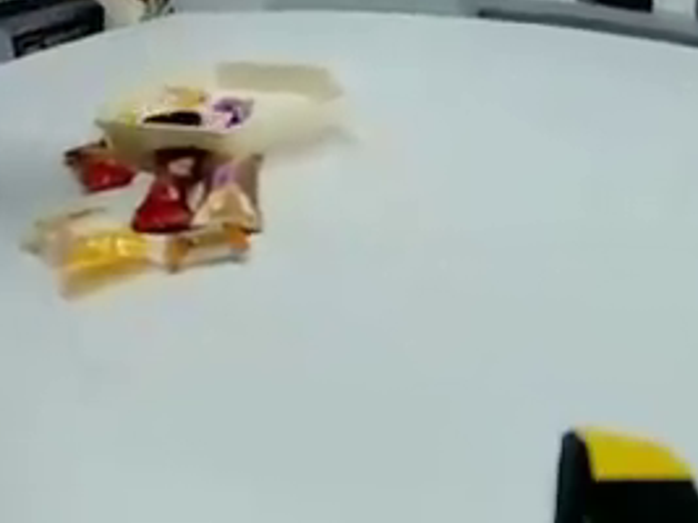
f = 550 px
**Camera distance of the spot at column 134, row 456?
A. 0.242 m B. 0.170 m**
B

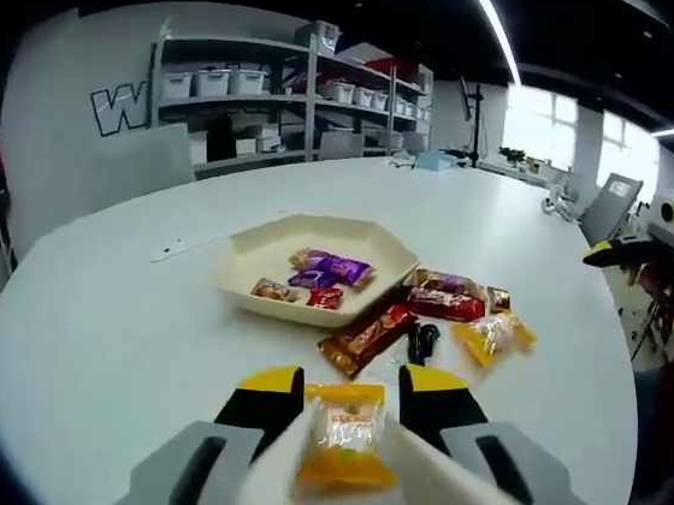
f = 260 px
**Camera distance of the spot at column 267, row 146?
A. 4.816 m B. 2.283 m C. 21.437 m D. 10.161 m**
B

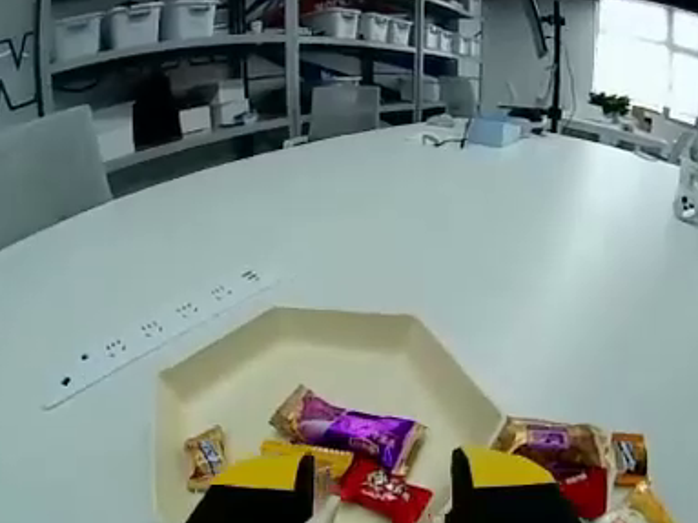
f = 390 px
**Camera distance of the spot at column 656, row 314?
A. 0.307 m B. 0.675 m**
A

